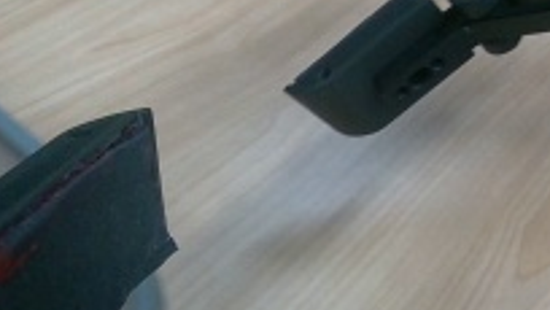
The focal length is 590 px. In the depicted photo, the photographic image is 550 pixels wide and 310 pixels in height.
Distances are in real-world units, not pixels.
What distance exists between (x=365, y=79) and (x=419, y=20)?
0.018m

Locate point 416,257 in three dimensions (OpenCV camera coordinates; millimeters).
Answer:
(58, 42, 235)

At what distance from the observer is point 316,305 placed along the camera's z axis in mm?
226

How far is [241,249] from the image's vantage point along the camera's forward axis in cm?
24.2

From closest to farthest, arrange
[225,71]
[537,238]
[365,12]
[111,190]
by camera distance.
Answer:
[111,190] < [537,238] < [225,71] < [365,12]

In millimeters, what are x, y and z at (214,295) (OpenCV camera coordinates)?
(-21, 52, 231)

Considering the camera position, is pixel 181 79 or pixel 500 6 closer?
pixel 500 6

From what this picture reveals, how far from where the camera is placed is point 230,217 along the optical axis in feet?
0.823

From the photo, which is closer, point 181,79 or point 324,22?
point 181,79

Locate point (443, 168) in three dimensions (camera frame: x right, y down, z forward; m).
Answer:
(0.077, 0.006, 0.260)

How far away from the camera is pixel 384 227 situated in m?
0.244

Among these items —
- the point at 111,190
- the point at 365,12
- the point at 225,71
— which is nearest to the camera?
the point at 111,190

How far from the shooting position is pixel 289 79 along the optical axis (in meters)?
0.295

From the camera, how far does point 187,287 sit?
0.766ft

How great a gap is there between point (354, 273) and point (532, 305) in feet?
0.234

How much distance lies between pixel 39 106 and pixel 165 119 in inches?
2.27

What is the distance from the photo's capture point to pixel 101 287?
0.080m

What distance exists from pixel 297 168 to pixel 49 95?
0.400ft

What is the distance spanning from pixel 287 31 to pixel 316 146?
79 millimetres

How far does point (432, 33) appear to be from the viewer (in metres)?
0.127

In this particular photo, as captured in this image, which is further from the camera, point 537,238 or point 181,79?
point 181,79

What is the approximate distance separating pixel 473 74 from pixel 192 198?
0.154 meters

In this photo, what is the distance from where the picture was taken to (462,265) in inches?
9.13
